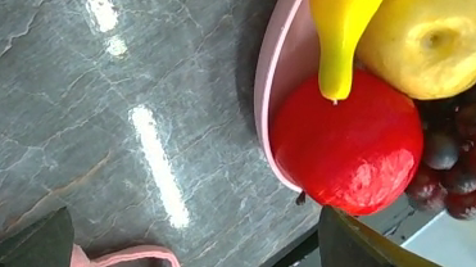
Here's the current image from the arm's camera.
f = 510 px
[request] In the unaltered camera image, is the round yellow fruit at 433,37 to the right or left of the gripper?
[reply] Right.
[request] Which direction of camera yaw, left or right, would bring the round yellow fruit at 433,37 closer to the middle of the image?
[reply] Right.
